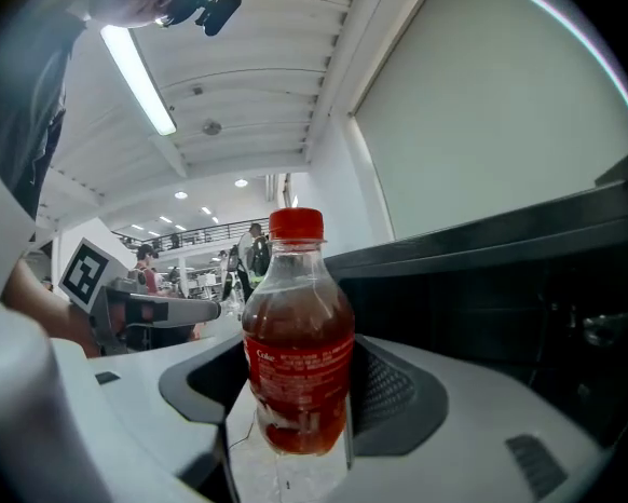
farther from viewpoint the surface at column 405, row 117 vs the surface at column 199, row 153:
surface at column 199, row 153
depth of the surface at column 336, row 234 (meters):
2.10
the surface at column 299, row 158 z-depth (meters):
2.56
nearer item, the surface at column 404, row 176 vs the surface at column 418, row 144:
surface at column 418, row 144
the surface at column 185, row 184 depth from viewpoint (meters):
2.04
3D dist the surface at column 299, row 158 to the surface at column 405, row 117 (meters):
1.94
